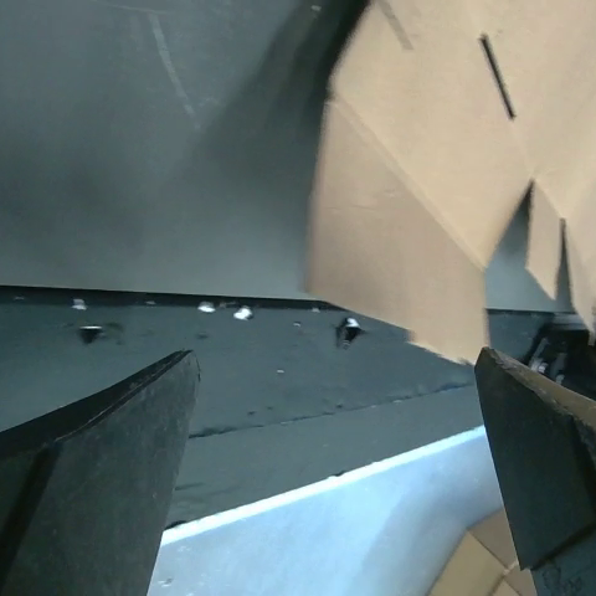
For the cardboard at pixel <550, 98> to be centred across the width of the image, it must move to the left.
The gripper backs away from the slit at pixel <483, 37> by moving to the left.
